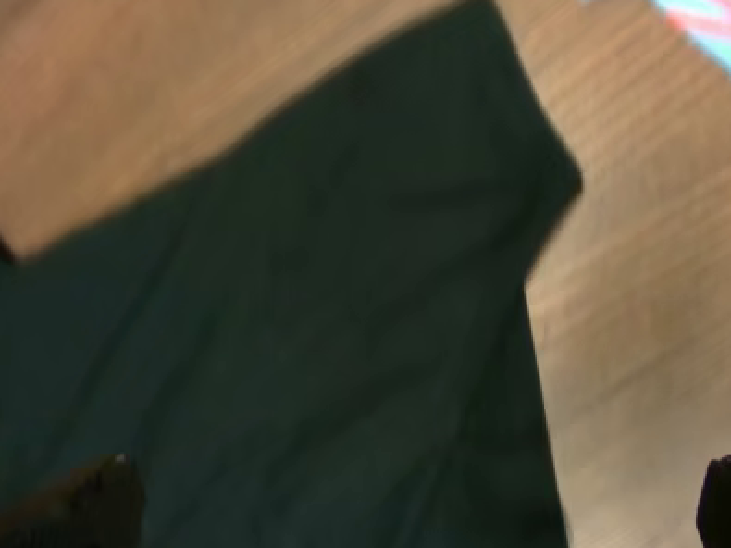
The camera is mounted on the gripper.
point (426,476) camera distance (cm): 38
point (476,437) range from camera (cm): 37
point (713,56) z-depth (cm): 32
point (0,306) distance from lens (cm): 47
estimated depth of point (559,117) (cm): 35
